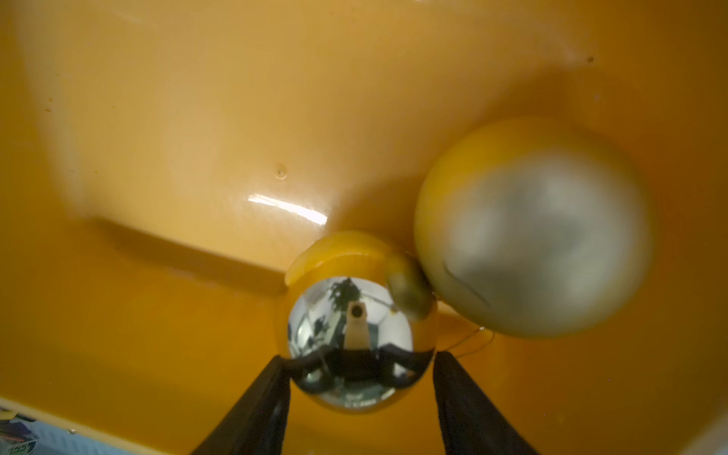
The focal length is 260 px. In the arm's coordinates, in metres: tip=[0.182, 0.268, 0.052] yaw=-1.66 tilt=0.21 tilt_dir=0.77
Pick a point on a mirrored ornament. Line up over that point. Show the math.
Mirrored ornament: at (355, 334)
Going straight down, the gripper lands at: (372, 307)
Gap right in the image ≈ 0.000 m
Gap up in the image ≈ 0.027 m (measured in the arm's xy plane; from this camera angle, the point appears below the landing spot)
Image right, in the arm's axes = (cos(yaw), sin(yaw)) = (cos(-1.66), sin(-1.66)) = (-0.089, -0.996)
Image up, in the arm's axes = (-sin(yaw), cos(yaw)) = (0.996, -0.089)
Move = gap right × image right + gap up × image up = 0.000 × (-0.089, -0.996) + 0.027 × (0.996, -0.089) = (0.027, -0.002) m
Target = tip + move = (0.182, 0.268) + (0.027, -0.002) = (0.209, 0.266) m
Distance to move = √(0.027² + (-0.002)²) = 0.027 m
Lined up to begin with (within 0.02 m)? 0.027 ≥ 0.02, so no
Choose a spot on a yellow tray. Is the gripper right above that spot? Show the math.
Yellow tray: at (196, 118)
Going straight down, the gripper lands at: (372, 307)
Gap right in the image ≈ -0.078 m
Gap up in the image ≈ 0.082 m
Image right, in the arm's axes = (cos(yaw), sin(yaw)) = (cos(-1.66), sin(-1.66)) = (-0.089, -0.996)
Image up, in the arm's axes = (-sin(yaw), cos(yaw)) = (0.996, -0.089)
Move = gap right × image right + gap up × image up = -0.078 × (-0.089, -0.996) + 0.082 × (0.996, -0.089) = (0.089, 0.070) m
Target = tip + move = (0.182, 0.268) + (0.089, 0.070) = (0.271, 0.338) m
Distance to move = √(0.089² + 0.070²) = 0.113 m
Lined up (within 0.02 m)? 0.113 ≥ 0.02, so no
